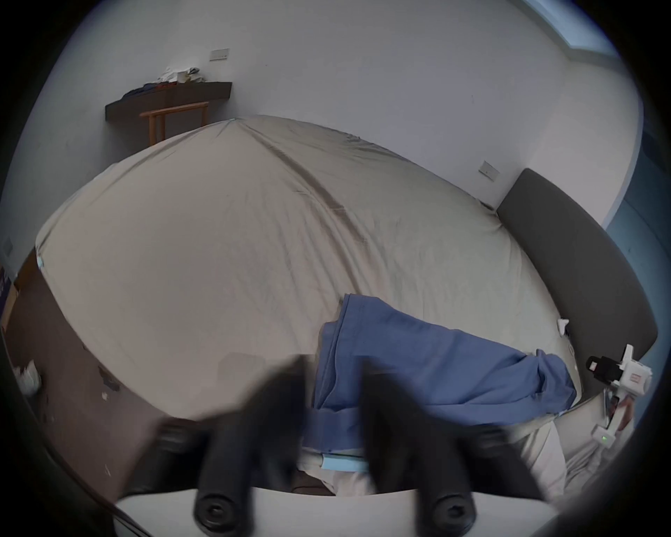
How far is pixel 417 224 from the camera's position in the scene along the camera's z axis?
1.622ft

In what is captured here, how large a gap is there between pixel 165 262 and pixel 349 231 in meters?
0.314

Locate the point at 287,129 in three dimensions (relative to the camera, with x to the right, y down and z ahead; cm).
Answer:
(-25.1, -71.7, 84.1)

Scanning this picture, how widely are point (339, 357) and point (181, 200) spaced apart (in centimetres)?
39.7

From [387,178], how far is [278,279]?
621 millimetres

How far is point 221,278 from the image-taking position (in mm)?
231

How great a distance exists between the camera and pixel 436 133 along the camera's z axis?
1.019 metres

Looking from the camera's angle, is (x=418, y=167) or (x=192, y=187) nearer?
(x=192, y=187)

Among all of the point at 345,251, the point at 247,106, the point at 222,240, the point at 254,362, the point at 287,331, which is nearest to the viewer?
the point at 254,362

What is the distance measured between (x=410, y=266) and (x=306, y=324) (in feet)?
0.762

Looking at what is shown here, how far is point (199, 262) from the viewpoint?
0.234 metres

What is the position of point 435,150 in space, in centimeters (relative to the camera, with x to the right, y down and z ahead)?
(68.7, -82.0, 110.3)

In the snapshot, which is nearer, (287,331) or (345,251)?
(287,331)

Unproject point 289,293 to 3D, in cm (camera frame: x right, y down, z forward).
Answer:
(-5.9, 3.1, 24.8)

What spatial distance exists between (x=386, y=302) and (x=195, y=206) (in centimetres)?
37.4

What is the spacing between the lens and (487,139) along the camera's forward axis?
92.8cm

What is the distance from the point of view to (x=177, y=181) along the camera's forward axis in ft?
1.084

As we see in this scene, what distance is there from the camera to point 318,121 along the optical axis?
1.100 metres

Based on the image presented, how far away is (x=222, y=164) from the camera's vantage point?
425 millimetres

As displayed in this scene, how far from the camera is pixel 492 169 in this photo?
106.2 cm

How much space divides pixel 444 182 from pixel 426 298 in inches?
45.37

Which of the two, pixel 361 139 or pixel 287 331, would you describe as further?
pixel 361 139

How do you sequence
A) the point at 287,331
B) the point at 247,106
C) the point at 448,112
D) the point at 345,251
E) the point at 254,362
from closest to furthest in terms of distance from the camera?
the point at 254,362, the point at 287,331, the point at 345,251, the point at 448,112, the point at 247,106
